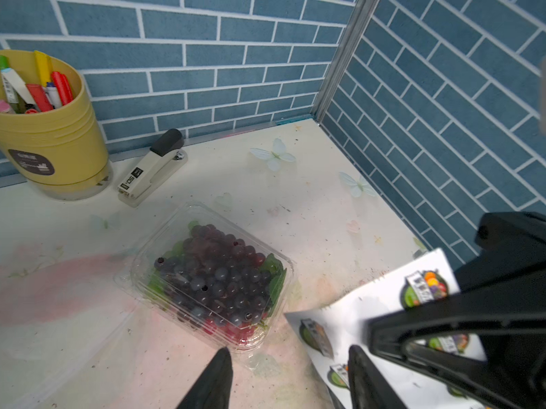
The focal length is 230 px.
fingertip plane to the stapler at (154, 169): 330 mm
the stapler at (154, 169) horizontal offset from tool tip: left 234 mm
